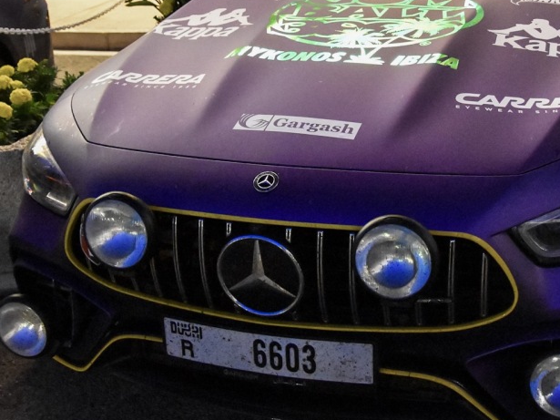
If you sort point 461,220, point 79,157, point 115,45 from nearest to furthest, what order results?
point 461,220
point 79,157
point 115,45

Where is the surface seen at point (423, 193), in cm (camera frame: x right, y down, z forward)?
(33, -4, 227)

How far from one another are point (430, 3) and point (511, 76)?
704 mm

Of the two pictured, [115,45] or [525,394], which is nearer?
[525,394]

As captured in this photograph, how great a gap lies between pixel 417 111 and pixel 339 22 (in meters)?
0.77

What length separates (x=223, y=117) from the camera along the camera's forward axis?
2.64 metres

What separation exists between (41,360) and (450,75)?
1617mm

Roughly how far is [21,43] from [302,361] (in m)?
3.30

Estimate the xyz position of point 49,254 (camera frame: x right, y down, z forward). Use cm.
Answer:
(-60, 11, 263)

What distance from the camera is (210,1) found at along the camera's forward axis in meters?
3.63

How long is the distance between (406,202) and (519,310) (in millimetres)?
355

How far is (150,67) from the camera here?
3.05 metres

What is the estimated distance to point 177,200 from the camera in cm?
242

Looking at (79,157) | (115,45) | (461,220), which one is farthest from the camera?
(115,45)

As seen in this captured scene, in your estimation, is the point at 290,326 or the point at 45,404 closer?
the point at 290,326

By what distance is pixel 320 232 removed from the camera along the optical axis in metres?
2.29

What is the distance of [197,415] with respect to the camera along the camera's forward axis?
2989 millimetres

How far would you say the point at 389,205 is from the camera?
2263mm

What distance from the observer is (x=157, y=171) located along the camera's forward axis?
2.49m

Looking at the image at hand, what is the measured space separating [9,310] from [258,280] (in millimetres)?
748

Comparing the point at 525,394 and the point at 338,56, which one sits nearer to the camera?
the point at 525,394

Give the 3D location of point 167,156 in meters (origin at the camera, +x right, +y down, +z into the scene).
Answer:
(-0.28, -0.14, 2.52)

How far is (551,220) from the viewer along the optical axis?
224 centimetres
